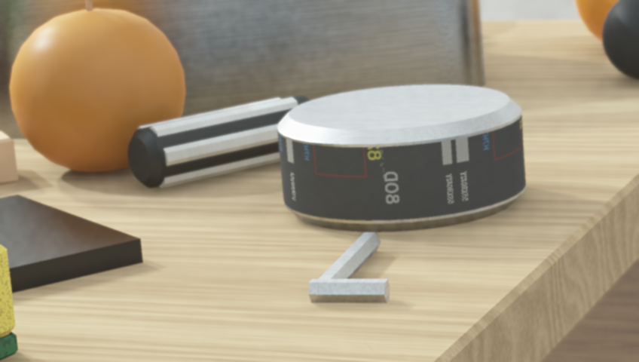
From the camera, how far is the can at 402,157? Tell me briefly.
Maybe 678 mm.

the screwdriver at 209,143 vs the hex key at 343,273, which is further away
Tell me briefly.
The screwdriver lies farther out.

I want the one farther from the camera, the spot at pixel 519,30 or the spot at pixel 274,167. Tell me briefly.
The spot at pixel 519,30 is the more distant one.

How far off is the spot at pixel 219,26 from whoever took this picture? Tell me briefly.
896 mm or so.

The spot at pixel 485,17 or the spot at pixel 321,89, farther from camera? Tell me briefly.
The farther one is the spot at pixel 485,17.

